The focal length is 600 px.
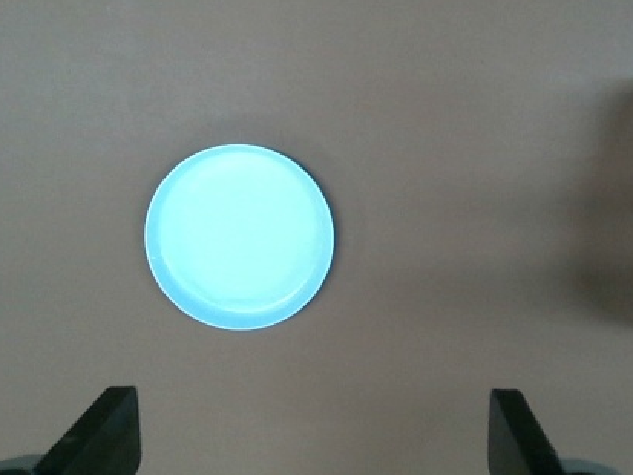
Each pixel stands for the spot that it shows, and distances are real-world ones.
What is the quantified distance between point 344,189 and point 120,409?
47.0 cm

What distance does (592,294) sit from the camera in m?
0.606

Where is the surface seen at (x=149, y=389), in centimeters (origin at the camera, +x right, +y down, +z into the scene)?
(-17.4, 15.8, 64.1)

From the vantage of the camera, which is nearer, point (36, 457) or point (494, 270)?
point (494, 270)

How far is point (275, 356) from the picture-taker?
0.630 m

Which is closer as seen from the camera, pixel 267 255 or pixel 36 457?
pixel 267 255

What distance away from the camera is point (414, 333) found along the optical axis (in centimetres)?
62.0

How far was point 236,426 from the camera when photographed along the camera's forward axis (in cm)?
64.5

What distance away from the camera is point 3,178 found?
2.000 feet

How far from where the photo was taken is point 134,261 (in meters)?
0.619

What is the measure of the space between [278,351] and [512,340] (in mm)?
245

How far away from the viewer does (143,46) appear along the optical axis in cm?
58.2

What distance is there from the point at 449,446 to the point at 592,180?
318 millimetres

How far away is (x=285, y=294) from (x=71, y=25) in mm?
340

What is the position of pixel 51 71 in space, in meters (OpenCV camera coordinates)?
(-0.261, -0.165, 0.590)

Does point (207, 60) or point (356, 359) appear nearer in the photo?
point (207, 60)

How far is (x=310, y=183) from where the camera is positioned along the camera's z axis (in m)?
0.582

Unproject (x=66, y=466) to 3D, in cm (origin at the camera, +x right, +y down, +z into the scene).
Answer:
(-4.8, 4.4, 12.0)

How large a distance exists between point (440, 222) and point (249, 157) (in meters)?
0.204

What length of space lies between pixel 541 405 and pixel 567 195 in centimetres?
22.5

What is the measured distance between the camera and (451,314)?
0.616 metres
